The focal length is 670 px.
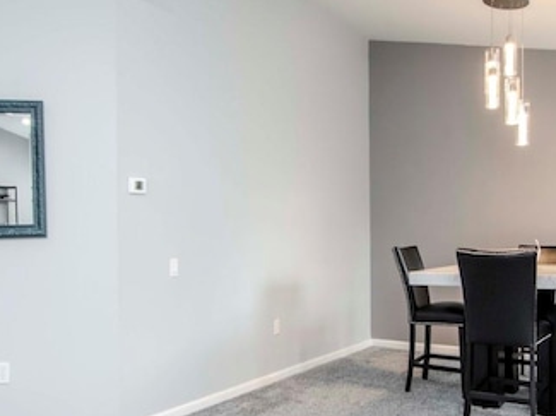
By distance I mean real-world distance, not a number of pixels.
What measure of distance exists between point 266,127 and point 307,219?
2.85 ft

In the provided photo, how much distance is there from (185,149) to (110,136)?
1.90 feet

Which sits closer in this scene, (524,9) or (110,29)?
(110,29)

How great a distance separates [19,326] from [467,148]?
12.8 feet

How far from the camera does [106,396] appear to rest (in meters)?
3.72

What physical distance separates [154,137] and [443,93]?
297cm

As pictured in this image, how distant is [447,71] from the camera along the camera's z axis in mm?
5926

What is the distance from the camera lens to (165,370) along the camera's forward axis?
4030 mm

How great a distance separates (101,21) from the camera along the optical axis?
377cm

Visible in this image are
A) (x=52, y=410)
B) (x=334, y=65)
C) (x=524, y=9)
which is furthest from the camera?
(x=334, y=65)

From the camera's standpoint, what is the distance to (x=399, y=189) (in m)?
6.17

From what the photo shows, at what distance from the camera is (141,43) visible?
3935 millimetres

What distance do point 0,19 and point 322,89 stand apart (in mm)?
2681

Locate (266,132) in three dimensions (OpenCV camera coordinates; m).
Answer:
(-0.08, -0.54, 4.96)

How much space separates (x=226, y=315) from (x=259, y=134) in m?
1.32

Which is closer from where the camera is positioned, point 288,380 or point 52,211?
point 52,211

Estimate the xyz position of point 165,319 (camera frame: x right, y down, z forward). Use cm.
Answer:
(-67, 67, 405)

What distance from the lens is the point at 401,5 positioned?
498 cm

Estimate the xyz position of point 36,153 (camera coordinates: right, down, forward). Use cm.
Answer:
(-127, -28, 366)

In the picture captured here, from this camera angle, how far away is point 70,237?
372 centimetres

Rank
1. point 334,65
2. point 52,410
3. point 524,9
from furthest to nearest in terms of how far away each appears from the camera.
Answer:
point 334,65 → point 524,9 → point 52,410

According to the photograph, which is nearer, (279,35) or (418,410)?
(418,410)

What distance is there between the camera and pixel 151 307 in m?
3.96
